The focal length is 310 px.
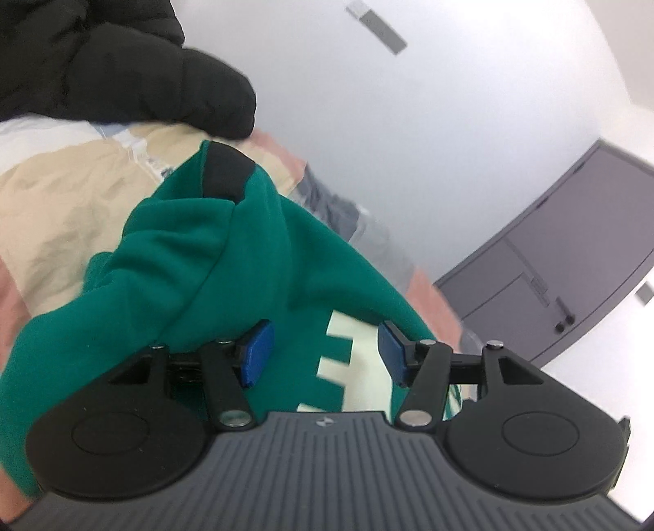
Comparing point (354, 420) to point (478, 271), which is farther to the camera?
point (478, 271)

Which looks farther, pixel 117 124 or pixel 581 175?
pixel 581 175

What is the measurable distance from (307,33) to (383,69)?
1.348 feet

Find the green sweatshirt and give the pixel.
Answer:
[213,262]

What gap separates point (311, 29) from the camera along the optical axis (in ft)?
3.887

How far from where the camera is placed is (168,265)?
4.29 inches

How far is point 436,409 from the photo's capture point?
2.49 inches

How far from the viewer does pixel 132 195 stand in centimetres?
24.7

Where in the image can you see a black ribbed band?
(225, 172)

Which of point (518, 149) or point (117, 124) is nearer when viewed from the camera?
point (117, 124)

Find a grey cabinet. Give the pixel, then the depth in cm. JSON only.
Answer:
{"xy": [572, 262], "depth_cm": 119.5}

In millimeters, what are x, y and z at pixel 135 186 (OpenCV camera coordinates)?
(-187, -69, 255)

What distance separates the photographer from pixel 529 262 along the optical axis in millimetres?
1437

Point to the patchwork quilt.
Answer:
(61,204)

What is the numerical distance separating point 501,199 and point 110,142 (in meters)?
1.894

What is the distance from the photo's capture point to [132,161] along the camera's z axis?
268 mm

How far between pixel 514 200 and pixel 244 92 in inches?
68.45

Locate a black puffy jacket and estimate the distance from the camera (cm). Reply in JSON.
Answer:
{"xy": [123, 70], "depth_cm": 28.0}

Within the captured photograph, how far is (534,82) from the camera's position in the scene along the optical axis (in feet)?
4.077

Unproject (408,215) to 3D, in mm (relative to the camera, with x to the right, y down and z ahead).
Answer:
(463, -241, 1711)

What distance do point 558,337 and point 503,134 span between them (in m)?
1.114

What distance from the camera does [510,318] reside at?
4.414 feet
